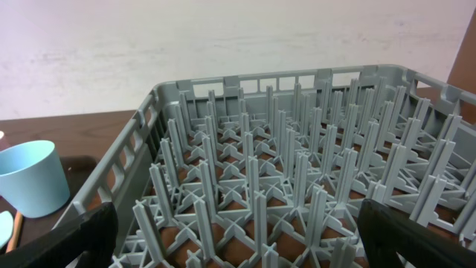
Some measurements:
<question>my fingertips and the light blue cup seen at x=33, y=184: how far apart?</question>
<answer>~322 millimetres.</answer>
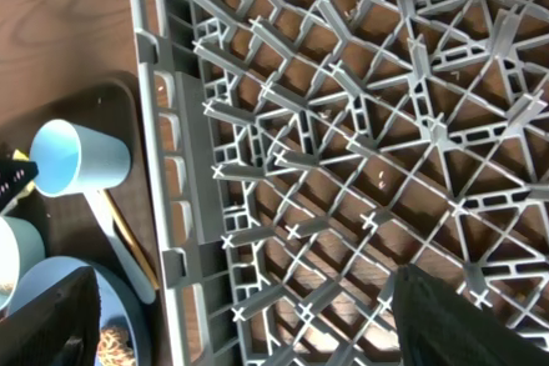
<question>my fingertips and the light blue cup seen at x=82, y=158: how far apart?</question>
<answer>~339 millimetres.</answer>
